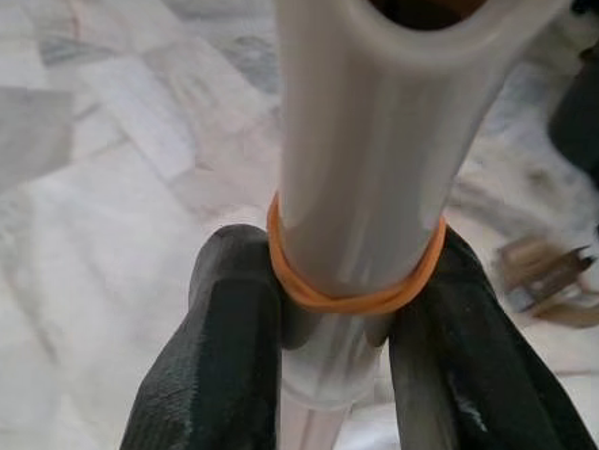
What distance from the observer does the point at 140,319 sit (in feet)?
2.778

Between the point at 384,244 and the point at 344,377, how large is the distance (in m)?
0.040

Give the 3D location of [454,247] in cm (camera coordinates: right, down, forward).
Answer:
(2.3, 0.3, 8.4)

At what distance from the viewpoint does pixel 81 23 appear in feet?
3.916

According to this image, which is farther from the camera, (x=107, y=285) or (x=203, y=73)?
(x=203, y=73)

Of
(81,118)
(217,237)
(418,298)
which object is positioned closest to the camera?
(418,298)

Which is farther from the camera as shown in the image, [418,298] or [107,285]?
[107,285]

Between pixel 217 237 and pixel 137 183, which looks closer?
pixel 217 237

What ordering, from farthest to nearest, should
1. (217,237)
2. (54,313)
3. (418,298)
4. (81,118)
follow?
(81,118)
(54,313)
(217,237)
(418,298)

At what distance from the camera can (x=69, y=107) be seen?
3.446 ft

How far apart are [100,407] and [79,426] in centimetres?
3.6

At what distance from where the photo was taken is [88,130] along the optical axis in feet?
3.365

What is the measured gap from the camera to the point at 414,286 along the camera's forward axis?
0.241 feet

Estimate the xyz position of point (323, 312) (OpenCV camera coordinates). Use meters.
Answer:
(0.003, 0.012, 0.075)

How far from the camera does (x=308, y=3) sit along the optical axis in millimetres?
75

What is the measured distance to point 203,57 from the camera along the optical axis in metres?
1.201

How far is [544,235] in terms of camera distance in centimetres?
108.8

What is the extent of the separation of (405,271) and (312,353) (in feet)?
0.081

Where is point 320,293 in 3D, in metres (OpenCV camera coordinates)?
(0.003, 0.009, 0.074)

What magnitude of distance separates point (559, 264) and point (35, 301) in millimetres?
880

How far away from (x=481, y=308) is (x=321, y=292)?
2.0 cm

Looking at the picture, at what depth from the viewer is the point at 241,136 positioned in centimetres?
108.7

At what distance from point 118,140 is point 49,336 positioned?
1.272ft
